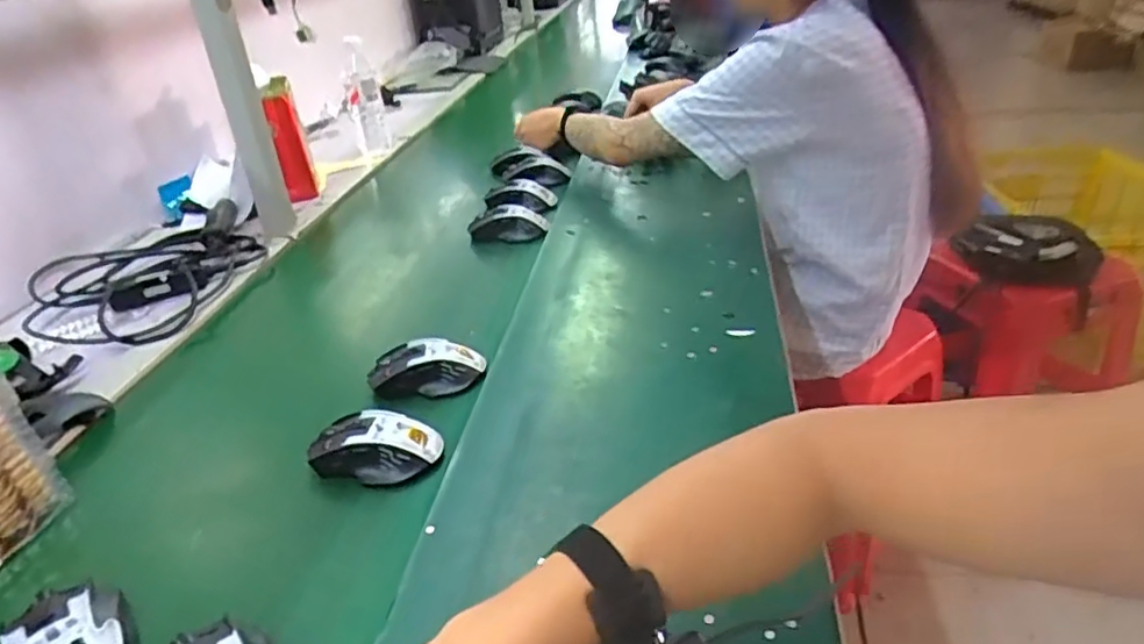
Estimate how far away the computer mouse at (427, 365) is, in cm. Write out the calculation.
Endpoints: (369, 372), (487, 370)
True size ≈ 12.1 cm
Apparent size = sqrt((487 - 369)^2 + (372 - 370)^2) = 118 px
Focal length ≈ 730 px
Depth = focal length * true size / apparent size = 730 * 12.1 / 118 = 74.9 cm
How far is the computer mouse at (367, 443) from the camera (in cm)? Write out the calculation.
Endpoints: (315, 438), (440, 461)
True size ≈ 11.1 cm
Apparent size = sqrt((440 - 315)^2 + (461 - 438)^2) = 127 px
Depth = focal length * true size / apparent size = 730 * 11.1 / 127 = 63.8 cm
